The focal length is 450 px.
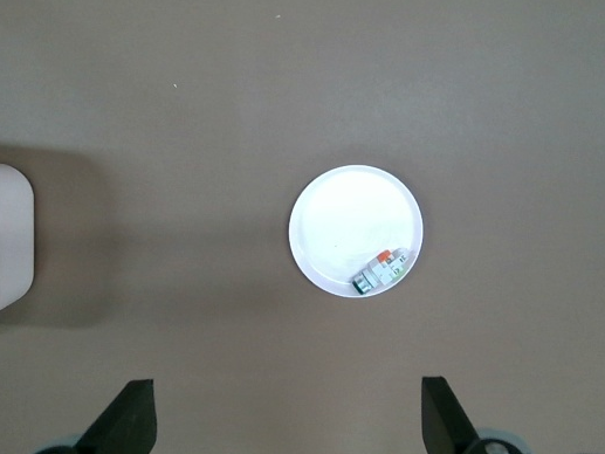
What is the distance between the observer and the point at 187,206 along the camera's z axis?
2.105 ft

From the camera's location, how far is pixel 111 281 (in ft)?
2.169

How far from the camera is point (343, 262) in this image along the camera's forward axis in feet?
2.096

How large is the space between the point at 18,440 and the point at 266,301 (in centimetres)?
44.0

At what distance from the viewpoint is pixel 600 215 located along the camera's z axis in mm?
620

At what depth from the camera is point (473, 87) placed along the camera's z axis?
603 millimetres

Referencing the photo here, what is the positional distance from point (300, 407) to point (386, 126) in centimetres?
42.8

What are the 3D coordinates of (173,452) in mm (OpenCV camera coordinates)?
(-195, 343, 695)

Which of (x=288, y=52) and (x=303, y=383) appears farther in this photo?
(x=303, y=383)

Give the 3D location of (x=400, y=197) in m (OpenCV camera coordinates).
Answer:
(0.135, -0.041, 0.620)

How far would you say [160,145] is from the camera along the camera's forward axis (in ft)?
2.070

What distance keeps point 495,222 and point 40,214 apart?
64.4 centimetres

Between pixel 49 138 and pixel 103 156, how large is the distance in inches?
3.08

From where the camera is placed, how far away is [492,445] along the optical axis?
105 mm

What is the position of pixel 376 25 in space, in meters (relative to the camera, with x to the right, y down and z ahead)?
(0.099, -0.270, 0.598)

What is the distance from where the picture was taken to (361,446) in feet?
2.239

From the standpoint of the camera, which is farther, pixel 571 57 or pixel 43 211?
pixel 43 211

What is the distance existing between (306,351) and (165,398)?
0.731 feet

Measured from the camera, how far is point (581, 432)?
66.6 cm

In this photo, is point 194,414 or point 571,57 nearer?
point 571,57

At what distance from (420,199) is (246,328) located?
310mm
